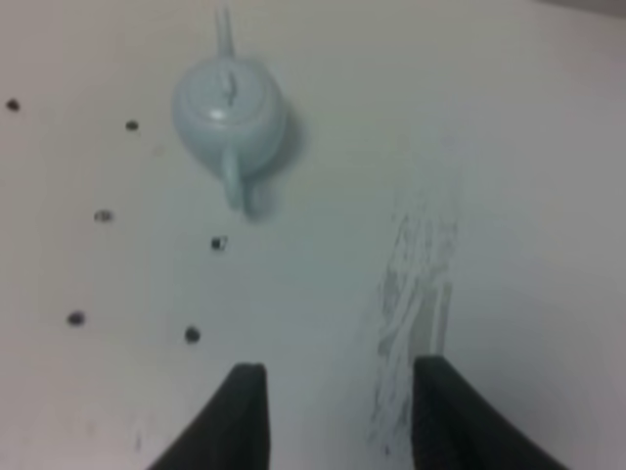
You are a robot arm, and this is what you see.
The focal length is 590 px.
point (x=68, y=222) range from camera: 0.39 metres
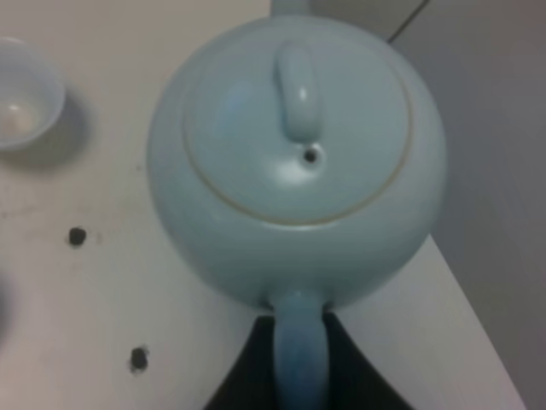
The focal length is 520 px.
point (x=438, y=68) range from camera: 0.40 metres
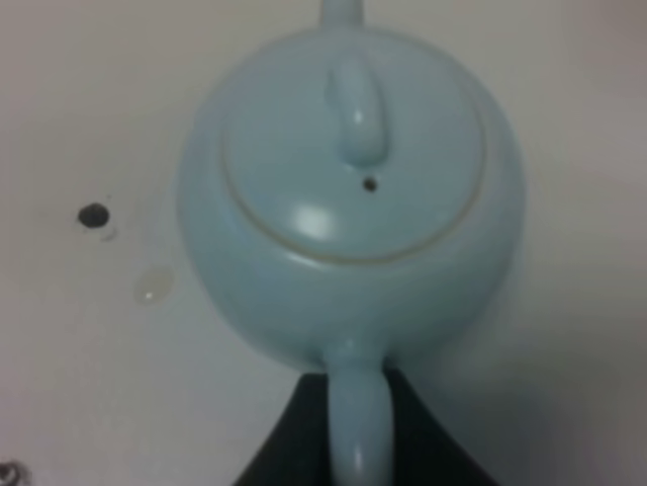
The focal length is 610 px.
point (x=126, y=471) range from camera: 0.16 metres
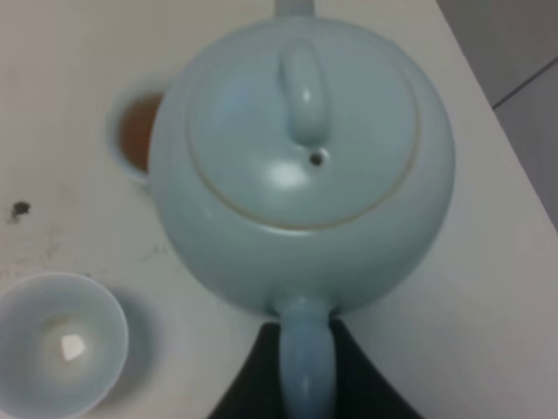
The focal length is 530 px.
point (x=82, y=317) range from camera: 0.24 metres
